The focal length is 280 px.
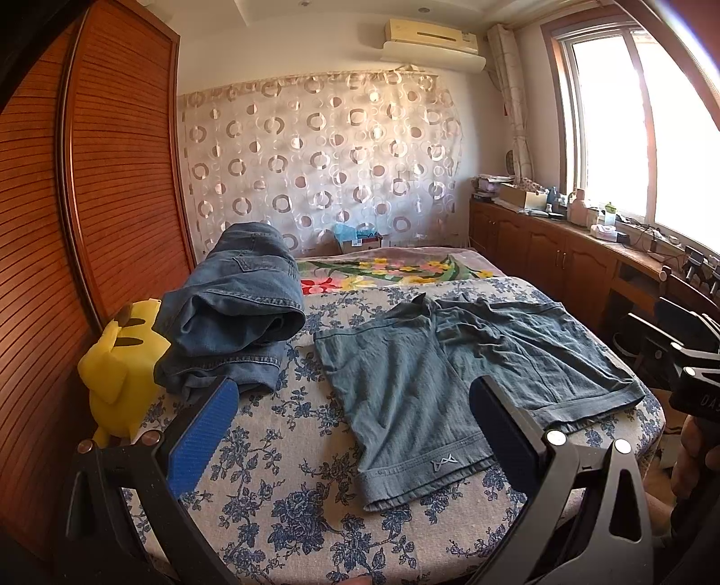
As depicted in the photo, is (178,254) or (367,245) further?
(367,245)

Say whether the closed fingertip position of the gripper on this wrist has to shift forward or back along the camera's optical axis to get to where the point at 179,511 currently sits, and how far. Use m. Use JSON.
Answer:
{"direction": "back", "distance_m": 0.092}

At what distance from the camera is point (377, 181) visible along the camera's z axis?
2067mm

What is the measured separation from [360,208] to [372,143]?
548 millimetres

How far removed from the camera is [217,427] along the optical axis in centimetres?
8.7

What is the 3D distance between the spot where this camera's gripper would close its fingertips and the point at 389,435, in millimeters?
148

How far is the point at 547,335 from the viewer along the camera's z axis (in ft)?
1.18

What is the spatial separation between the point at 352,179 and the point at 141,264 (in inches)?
66.50

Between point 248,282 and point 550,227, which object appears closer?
point 248,282

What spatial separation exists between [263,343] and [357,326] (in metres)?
0.16

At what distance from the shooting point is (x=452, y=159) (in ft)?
6.57

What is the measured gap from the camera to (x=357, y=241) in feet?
6.80

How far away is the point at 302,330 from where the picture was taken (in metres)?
0.42

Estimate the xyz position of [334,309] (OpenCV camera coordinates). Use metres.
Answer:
(-0.032, 0.012, 0.476)

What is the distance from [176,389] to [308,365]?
17.3cm

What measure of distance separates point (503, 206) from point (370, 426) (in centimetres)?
205.2

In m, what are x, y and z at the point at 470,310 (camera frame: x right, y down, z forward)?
(0.192, 0.013, 0.427)

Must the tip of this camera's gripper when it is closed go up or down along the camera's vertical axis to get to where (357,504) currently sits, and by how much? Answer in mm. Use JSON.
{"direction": "down", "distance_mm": 131}

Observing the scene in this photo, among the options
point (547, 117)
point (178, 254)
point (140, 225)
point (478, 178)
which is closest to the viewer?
point (140, 225)

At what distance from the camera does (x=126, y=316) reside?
55.5cm

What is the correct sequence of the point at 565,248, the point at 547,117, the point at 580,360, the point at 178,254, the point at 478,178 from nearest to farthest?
the point at 580,360 → the point at 178,254 → the point at 565,248 → the point at 547,117 → the point at 478,178

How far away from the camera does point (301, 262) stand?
145.3 centimetres

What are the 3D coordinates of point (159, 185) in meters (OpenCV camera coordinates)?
(-0.817, -0.494, 0.883)

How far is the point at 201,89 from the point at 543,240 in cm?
277.6

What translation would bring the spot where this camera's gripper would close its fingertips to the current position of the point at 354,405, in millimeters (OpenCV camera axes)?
(1, 74, 150)

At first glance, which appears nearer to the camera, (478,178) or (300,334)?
(300,334)

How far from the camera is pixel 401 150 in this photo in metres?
1.95
